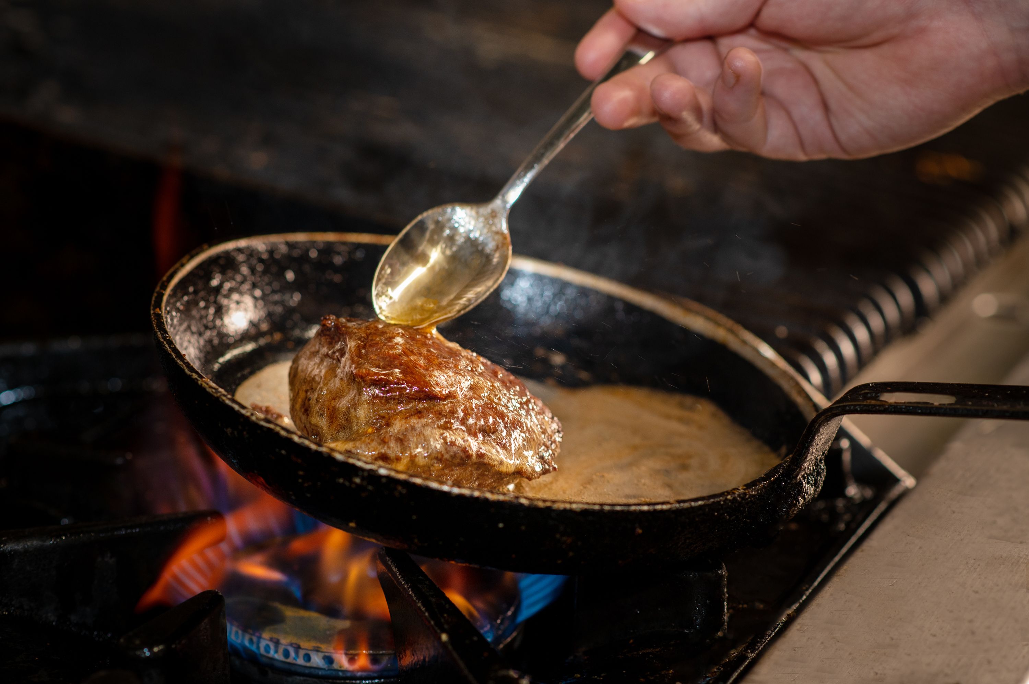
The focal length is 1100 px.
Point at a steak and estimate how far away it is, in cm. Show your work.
Pixel: (419, 404)
Endpoints: (293, 363), (557, 452)
Span in the image = √((557 - 293)² + (452 - 363)²) = 279 px
Physical span ≈ 8.8 cm
Depth = focal length × physical span / span in the image = 1100 × 8.8 / 279 = 34.7 cm
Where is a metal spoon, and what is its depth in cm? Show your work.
Pixel: (474, 231)
Endpoints: (388, 322), (655, 38)
Span in the image = √((655 - 388)² + (322 - 38)²) = 390 px
Physical span ≈ 14.9 cm
Depth = focal length × physical span / span in the image = 1100 × 14.9 / 390 = 42.0 cm
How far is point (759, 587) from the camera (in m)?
0.396
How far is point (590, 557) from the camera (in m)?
0.317
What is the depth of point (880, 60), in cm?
43.5
